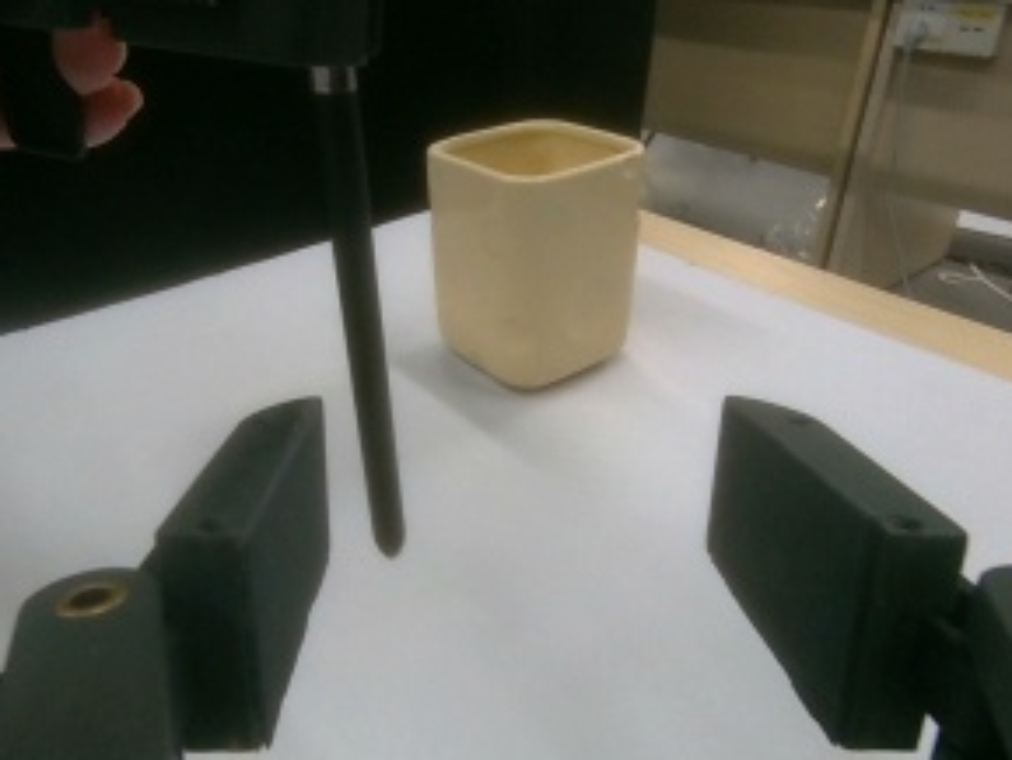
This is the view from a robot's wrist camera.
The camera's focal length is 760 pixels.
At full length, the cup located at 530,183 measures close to 0.137 m.
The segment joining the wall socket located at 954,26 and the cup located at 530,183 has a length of 1.360 m.
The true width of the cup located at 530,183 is 0.092 m.
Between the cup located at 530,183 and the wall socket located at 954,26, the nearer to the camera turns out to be the cup.
